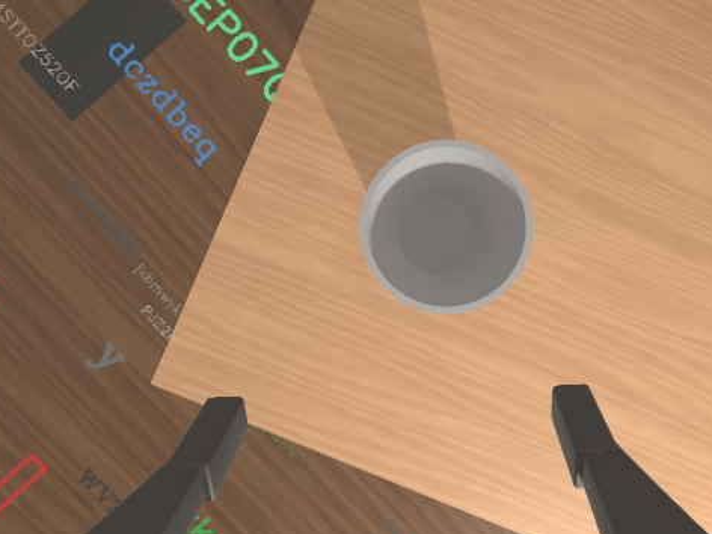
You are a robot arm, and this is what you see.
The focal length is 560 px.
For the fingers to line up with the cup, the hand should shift 1.6 centimeters right.
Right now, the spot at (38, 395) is 28.3 centimeters from the gripper tips.
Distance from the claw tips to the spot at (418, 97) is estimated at 22.8 centimeters.
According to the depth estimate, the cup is 31.6 centimeters from the camera.
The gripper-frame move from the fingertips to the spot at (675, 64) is 15.0 centimeters right, 7.2 centimeters up and 23.3 centimeters forward.
